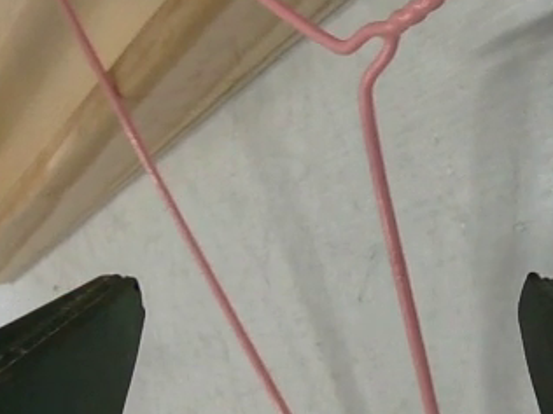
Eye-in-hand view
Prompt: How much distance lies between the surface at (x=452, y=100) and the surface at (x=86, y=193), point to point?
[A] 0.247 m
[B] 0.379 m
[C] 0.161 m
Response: [A] 0.247 m

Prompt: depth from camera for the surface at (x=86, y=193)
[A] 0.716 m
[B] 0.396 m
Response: [B] 0.396 m

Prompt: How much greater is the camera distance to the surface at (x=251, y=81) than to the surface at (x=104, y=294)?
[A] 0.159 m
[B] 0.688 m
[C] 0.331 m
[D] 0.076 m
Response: [A] 0.159 m

